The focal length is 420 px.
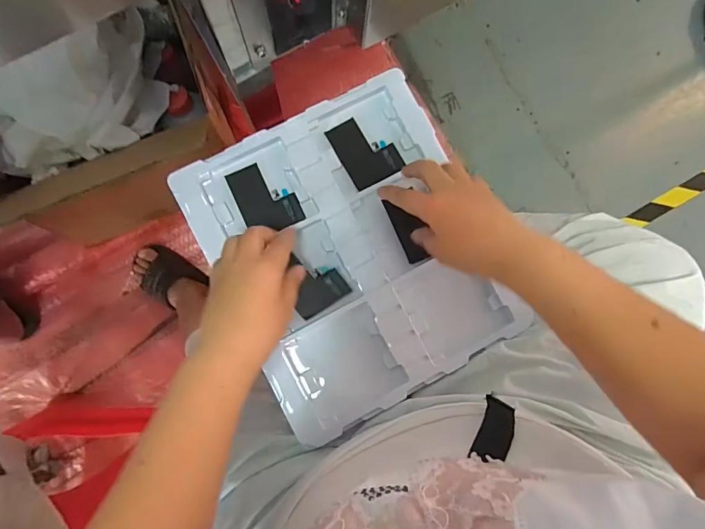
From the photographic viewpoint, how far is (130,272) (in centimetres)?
92.6

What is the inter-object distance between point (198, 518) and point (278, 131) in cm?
35.5

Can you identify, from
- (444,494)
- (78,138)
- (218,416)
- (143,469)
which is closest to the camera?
(444,494)

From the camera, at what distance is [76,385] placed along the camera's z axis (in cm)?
90.6

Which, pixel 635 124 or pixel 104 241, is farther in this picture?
pixel 635 124

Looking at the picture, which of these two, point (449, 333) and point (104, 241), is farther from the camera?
point (104, 241)

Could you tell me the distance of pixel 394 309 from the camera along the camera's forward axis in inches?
17.26

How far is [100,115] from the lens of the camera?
24.15 inches

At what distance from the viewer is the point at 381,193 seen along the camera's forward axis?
0.426m

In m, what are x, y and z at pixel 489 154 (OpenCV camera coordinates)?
(0.338, -0.272, 1.029)

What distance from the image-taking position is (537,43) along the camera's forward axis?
104.3 cm

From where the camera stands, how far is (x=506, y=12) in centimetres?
104.8

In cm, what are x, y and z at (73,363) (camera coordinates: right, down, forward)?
(-60.5, 21.5, 90.6)

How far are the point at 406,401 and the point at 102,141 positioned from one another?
57.0 cm

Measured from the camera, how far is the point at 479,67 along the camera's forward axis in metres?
1.034

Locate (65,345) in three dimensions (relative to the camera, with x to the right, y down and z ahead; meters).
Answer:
(-0.622, 0.175, 0.906)

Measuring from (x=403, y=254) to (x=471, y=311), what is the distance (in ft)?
0.312

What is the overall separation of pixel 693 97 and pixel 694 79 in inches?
1.89

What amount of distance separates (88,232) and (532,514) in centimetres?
87.0

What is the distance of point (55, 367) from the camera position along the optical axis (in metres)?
0.907

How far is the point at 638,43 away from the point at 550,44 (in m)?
0.233

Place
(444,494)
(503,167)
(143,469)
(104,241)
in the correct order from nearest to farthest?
(444,494) < (143,469) < (104,241) < (503,167)

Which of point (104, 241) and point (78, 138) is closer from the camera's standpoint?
point (78, 138)
